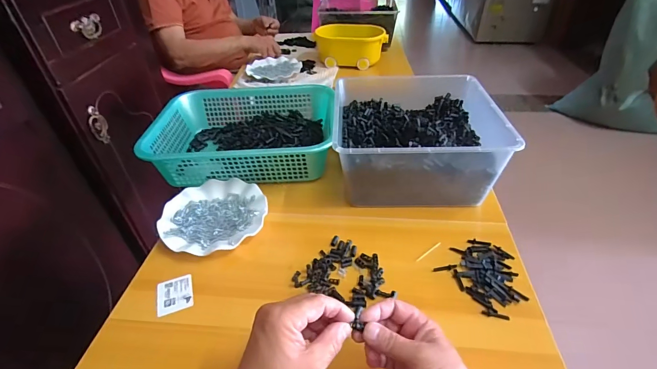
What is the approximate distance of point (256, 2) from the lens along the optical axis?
98.68 inches

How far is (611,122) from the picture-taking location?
65.56 inches

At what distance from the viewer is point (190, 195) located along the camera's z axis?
0.65 metres

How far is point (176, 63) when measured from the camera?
1195 mm

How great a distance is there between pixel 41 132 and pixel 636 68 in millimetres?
2130

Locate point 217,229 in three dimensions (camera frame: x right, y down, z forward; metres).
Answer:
(-0.191, 0.077, 0.586)

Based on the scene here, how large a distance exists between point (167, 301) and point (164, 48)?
984mm

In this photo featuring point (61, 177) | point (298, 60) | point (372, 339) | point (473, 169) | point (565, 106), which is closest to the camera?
point (372, 339)

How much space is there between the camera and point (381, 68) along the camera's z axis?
127.0 centimetres

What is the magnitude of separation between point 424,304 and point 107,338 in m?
0.44

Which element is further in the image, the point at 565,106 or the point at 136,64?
the point at 565,106

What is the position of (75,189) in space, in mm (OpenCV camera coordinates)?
(-597, 11, 806)

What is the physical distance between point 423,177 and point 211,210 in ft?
1.25

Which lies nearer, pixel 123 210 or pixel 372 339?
pixel 372 339

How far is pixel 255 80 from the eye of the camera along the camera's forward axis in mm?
1085

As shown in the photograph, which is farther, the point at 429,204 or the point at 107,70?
the point at 107,70

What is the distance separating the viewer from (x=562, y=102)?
1.82m

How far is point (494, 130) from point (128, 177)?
86.9 centimetres

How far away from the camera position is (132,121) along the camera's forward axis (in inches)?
35.95

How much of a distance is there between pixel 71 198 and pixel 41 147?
14.4 cm

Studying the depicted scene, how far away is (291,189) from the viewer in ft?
2.25

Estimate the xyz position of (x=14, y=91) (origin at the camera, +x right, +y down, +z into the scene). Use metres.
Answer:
(-0.580, -0.173, 0.631)

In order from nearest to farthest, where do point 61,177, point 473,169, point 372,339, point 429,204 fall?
point 372,339
point 473,169
point 429,204
point 61,177
